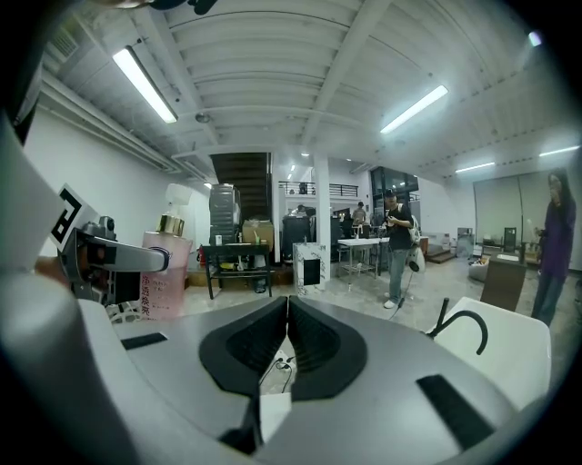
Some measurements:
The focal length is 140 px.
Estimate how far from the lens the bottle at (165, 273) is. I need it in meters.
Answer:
Looks like 0.136 meters.
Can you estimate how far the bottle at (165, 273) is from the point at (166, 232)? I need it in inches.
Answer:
It's about 2.2 inches.
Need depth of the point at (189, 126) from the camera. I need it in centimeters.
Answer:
Close to 171.8 centimeters.
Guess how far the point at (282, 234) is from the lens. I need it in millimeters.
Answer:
It's roughly 2904 millimeters from the lens.
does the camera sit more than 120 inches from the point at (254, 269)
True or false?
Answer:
false
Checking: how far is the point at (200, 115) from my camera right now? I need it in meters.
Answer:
The depth is 1.238 meters.
